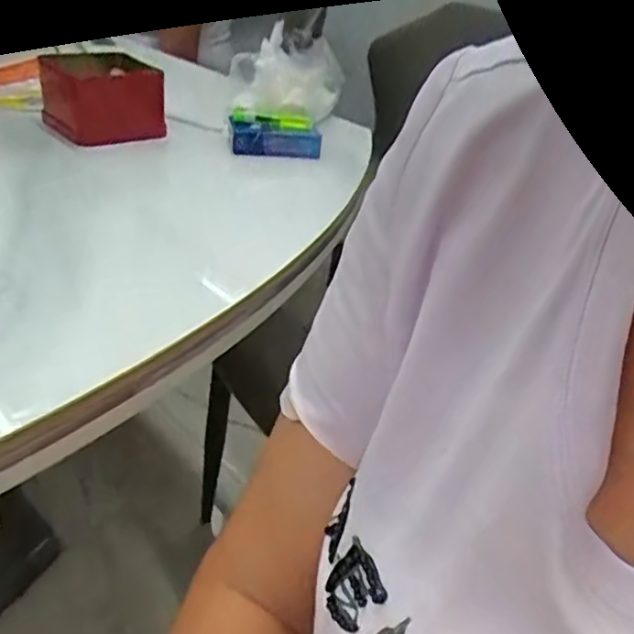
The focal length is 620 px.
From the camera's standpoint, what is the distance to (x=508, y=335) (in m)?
0.206

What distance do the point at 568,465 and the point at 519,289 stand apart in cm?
5.9

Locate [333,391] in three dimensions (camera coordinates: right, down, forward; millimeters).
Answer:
(7, 32, 263)

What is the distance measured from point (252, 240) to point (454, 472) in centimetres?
60.9

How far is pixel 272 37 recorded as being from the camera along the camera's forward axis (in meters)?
0.705

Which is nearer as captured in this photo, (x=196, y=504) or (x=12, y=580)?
(x=12, y=580)

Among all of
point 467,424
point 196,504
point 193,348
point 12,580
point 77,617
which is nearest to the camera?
point 467,424

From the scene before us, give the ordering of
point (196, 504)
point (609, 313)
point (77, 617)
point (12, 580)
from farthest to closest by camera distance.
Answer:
1. point (196, 504)
2. point (77, 617)
3. point (12, 580)
4. point (609, 313)

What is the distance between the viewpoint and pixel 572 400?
0.602ft

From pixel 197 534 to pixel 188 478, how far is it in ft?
0.480

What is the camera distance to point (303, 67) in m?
0.732

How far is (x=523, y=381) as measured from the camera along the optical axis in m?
0.198

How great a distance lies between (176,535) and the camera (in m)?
1.257

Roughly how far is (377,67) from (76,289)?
0.476 m

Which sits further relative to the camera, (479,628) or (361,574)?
(361,574)

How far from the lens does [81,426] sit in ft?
1.033

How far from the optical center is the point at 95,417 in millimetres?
320

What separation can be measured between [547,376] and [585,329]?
0.019 metres

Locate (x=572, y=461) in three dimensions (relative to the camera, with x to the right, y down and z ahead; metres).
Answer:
(0.075, 0.042, 0.182)

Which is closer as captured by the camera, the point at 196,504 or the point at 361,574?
the point at 361,574

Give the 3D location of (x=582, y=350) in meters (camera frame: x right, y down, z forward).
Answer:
(0.079, 0.010, 0.184)

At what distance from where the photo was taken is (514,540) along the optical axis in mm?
190
